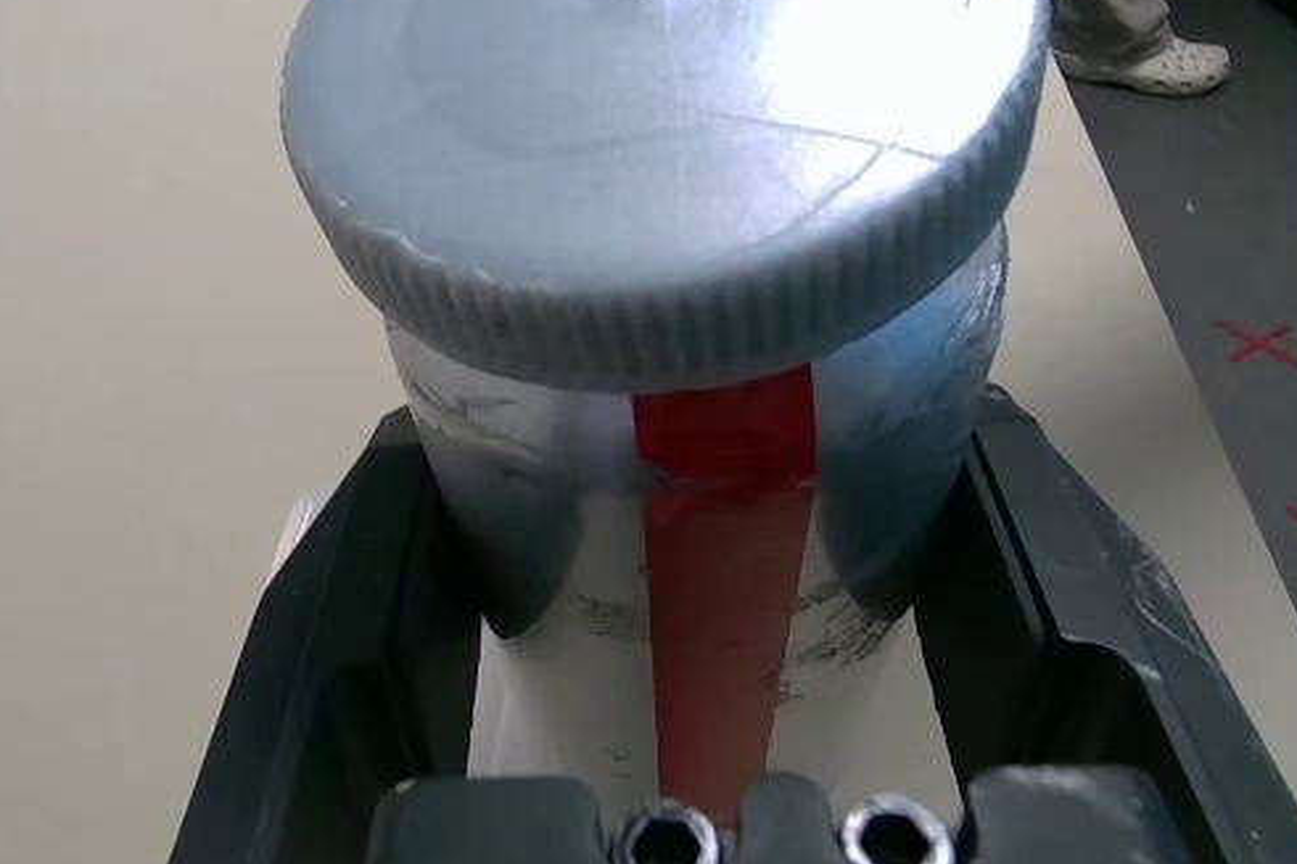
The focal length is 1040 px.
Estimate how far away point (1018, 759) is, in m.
0.084
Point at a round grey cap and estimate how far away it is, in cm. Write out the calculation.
Location: (666, 99)
Edges: (283, 97), (1036, 97)
Apparent size = 1036 - 283 = 753 px
Physical size ≈ 5.0 cm
Distance = focal length · physical size / apparent size = 1040 · 5.0 / 753 = 6.9 cm
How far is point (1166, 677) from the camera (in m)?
0.074
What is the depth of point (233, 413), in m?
0.349
